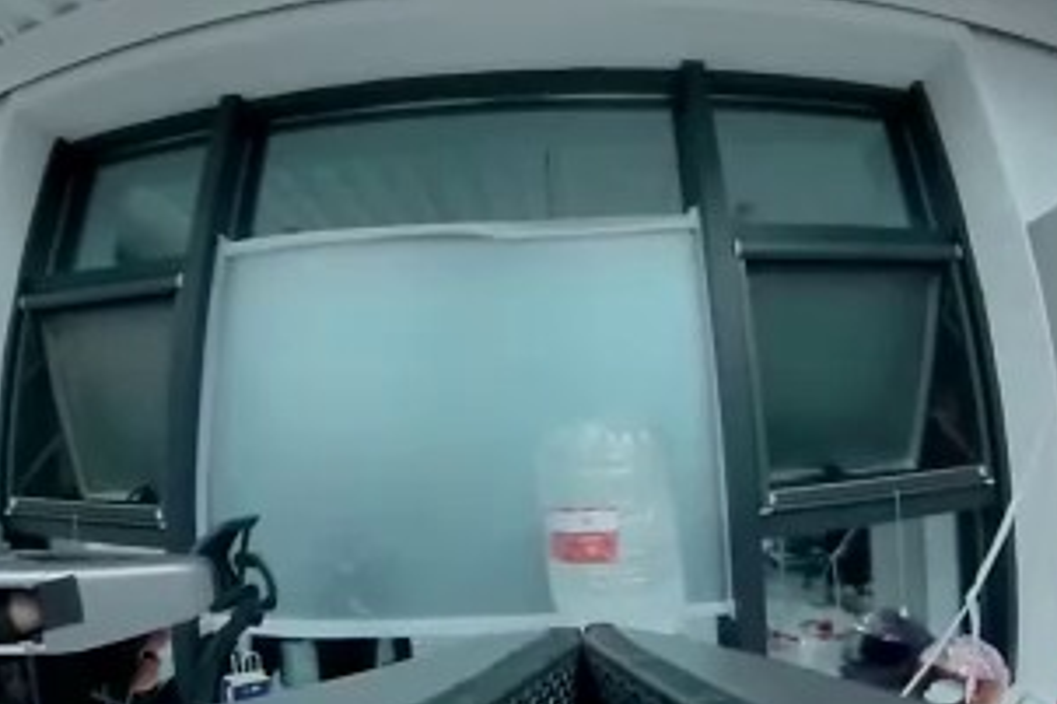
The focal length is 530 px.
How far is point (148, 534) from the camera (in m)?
1.31
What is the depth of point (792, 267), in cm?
162.4
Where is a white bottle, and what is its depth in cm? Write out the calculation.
Pixel: (610, 513)
Endpoints: (547, 536), (673, 524)
Size in pixels = √((673 - 547)² + (536 - 524)²) = 127 px
Real size ≈ 22.9 cm
Distance = focal length · real size / size in pixels = 530 · 22.9 / 127 = 95.6 cm
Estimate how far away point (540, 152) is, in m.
1.77
